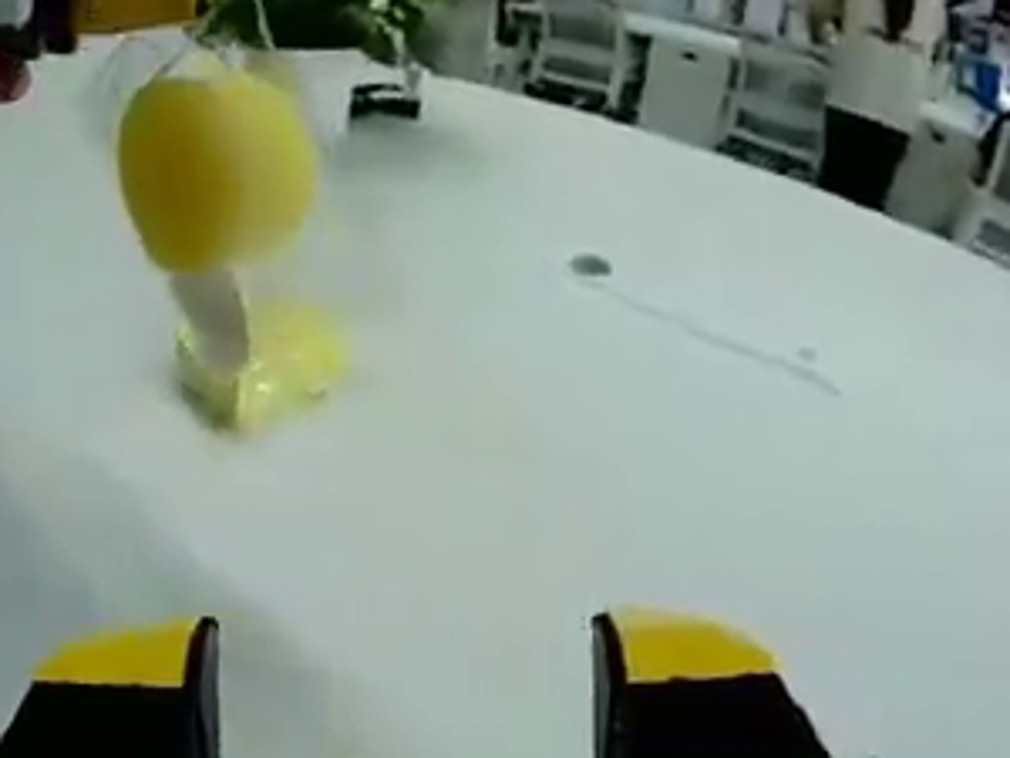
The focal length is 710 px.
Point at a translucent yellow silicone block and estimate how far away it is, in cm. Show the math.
Pixel: (297, 345)
Opposite edges: (187, 390), (343, 337)
Apparent span = sqrt((343 - 187)**2 + (390 - 337)**2) = 165 px
Physical span ~ 10.2 cm
Distance from the camera = focal length * physical span / apparent span = 710 * 10.2 / 165 = 43.9 cm
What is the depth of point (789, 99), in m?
2.729
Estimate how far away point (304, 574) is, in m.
0.316
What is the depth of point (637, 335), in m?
0.531
